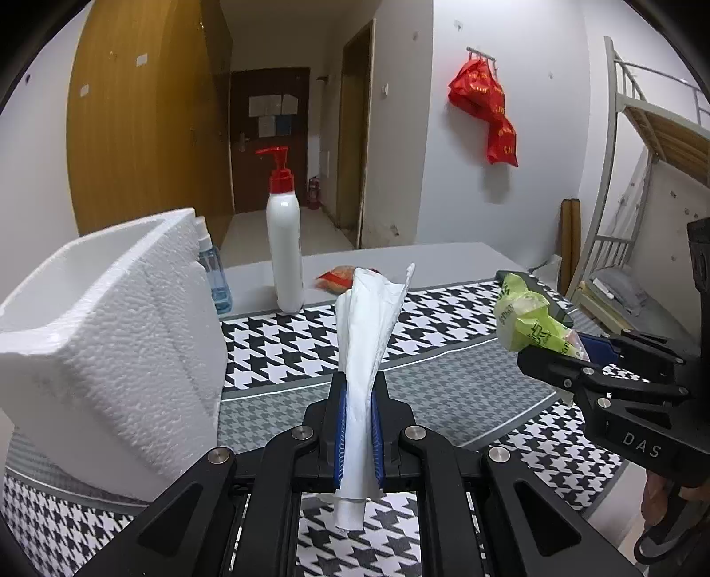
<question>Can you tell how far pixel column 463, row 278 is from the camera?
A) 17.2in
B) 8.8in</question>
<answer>A</answer>
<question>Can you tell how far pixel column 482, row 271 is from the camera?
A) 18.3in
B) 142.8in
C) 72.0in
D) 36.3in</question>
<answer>A</answer>
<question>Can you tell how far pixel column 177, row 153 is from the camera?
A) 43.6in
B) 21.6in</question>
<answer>A</answer>
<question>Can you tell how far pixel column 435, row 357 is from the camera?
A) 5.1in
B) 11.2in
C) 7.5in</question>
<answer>B</answer>
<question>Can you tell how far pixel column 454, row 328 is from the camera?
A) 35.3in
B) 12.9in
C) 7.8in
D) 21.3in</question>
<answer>B</answer>
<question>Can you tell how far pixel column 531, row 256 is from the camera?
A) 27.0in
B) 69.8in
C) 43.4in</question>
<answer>B</answer>
